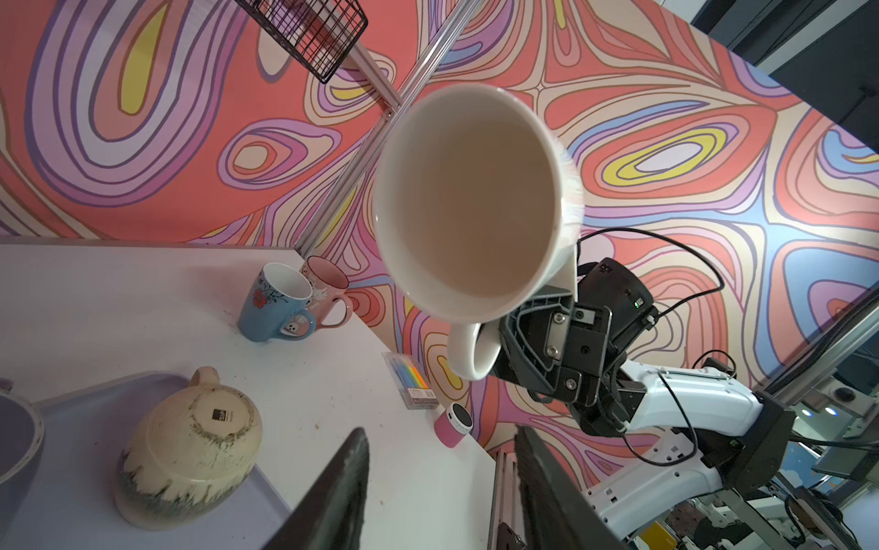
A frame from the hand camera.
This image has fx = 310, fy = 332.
* **L/R offset from the gripper to the tray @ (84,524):** Left: 280 mm
* **vertical error from the tool axis to the tray, wrist view:** Down: 186 mm
